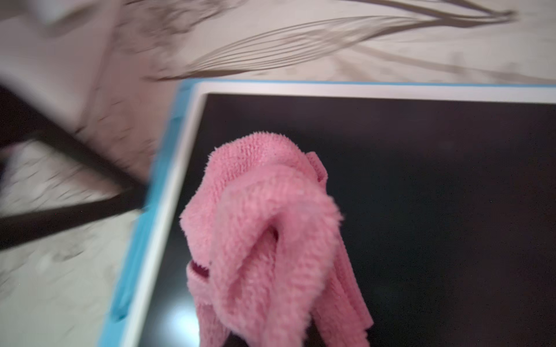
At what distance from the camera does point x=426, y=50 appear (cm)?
13.2cm
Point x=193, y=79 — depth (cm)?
16.1cm
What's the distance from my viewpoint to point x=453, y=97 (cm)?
12.0cm
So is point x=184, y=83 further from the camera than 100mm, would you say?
yes
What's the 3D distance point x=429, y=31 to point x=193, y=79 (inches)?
7.0in
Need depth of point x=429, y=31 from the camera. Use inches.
5.3in
